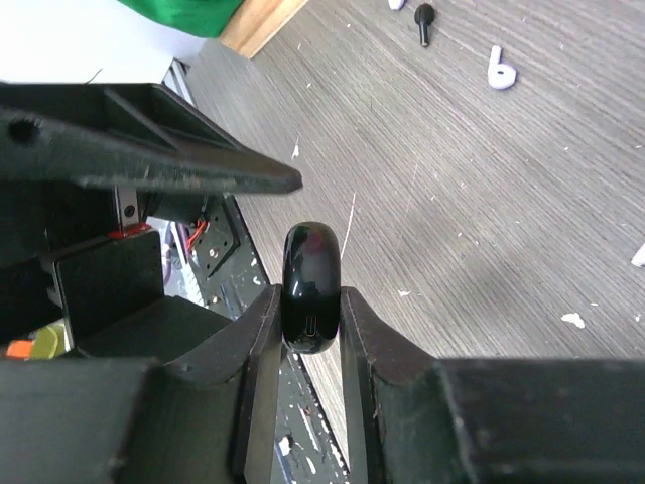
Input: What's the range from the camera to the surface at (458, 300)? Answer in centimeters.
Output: 25.7 centimeters
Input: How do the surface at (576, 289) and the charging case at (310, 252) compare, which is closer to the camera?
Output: The charging case at (310, 252)
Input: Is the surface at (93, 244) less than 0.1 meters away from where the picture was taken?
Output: No
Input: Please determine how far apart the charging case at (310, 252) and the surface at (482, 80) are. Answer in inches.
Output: 8.4 inches
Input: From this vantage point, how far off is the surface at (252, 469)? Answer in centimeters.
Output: 7.9 centimeters
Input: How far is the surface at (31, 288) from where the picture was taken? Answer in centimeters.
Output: 15.9 centimeters
